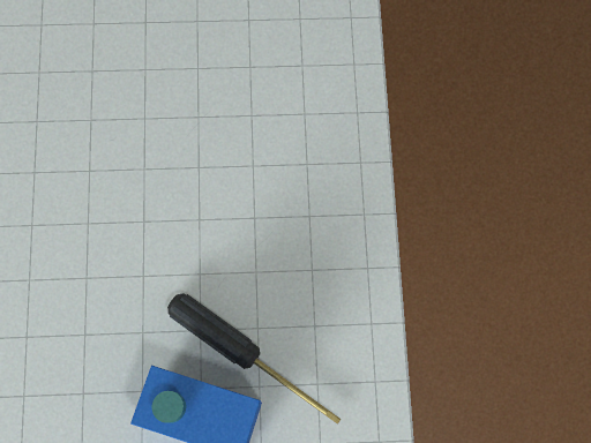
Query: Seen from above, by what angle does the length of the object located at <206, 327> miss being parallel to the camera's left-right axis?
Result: roughly 35 deg
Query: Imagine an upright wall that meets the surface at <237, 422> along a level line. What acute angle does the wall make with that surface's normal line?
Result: roughly 0 deg
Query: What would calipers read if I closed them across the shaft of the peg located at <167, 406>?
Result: roughly 2 cm
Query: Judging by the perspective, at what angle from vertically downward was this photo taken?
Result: roughly 15 deg
